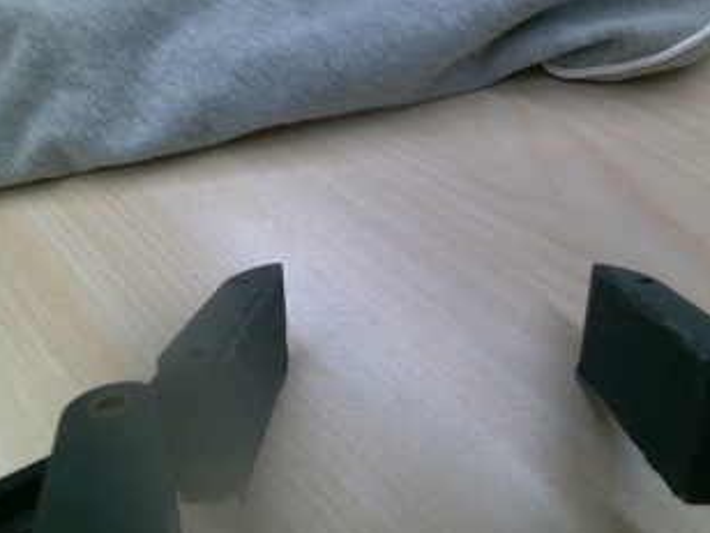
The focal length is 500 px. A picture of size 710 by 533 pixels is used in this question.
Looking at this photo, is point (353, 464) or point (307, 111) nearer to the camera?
point (353, 464)

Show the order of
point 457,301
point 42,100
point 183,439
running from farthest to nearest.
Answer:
point 42,100, point 457,301, point 183,439

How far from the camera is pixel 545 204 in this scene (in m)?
0.125

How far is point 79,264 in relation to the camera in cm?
12.5

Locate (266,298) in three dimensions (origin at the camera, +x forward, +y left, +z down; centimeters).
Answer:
(8.3, 1.4, 0.5)

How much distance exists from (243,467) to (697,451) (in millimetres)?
62

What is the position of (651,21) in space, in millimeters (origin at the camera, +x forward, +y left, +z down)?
(131, -81, -67)

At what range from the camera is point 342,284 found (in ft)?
0.384

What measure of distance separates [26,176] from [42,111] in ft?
0.057

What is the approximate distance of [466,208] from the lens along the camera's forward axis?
4.96 inches

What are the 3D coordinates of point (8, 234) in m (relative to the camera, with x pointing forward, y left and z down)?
(0.131, 0.086, -0.008)

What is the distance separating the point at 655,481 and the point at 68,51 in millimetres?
166

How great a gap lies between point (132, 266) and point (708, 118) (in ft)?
0.529

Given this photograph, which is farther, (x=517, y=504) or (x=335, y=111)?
(x=335, y=111)

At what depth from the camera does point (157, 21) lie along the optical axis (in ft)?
0.428

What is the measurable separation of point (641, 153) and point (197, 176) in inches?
4.76

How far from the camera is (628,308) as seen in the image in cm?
7.3

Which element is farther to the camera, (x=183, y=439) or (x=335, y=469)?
(x=335, y=469)

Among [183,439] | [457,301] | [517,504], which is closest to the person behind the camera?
[183,439]

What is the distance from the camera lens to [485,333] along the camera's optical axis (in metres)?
0.108

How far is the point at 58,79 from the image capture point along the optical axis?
0.440 feet

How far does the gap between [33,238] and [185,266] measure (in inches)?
1.61

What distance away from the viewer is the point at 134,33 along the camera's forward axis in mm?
132
